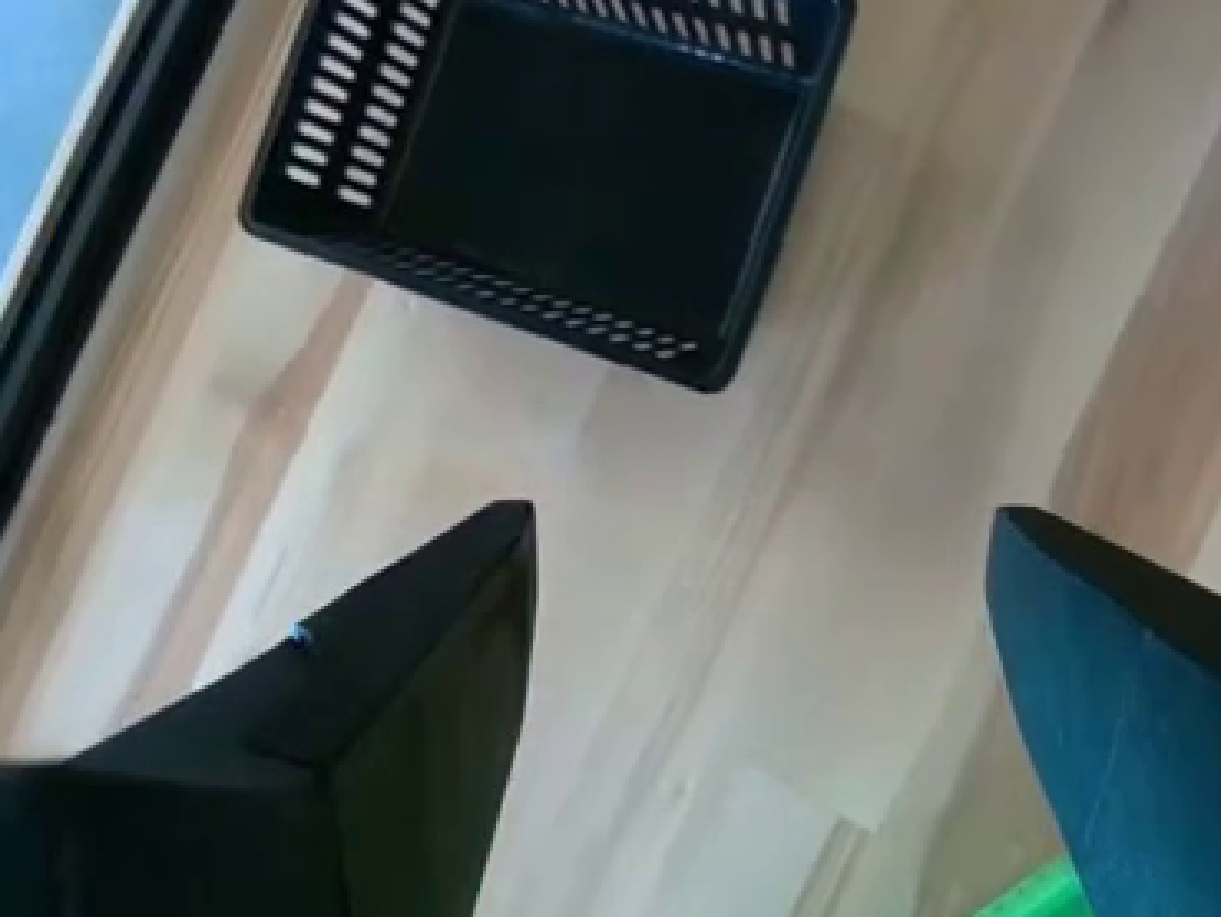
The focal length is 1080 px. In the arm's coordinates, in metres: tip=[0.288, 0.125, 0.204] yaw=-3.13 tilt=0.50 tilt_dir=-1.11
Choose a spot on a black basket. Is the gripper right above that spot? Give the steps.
Black basket: at (557, 84)
Spot straight below the gripper: (895, 505)
Offset right in the picture ≈ -0.106 m
Offset up in the picture ≈ 0.138 m
Picture right, in the arm's axes = (cos(yaw), sin(yaw)) = (cos(-3.13), sin(-3.13)) = (-1.000, -0.012)
Picture up, in the arm's axes = (-sin(yaw), cos(yaw)) = (0.012, -1.000)
Move = offset right × picture right + offset up × picture up = -0.106 × (-1.000, -0.012) + 0.138 × (0.012, -1.000) = (0.108, -0.137) m
Goal = tip + move = (0.288, 0.125) + (0.108, -0.137) = (0.396, -0.012) m
Length of the move = √(0.108² + (-0.137)²) = 0.174 m
Lined up (within 0.02 m)? 0.174 ≥ 0.02, so no
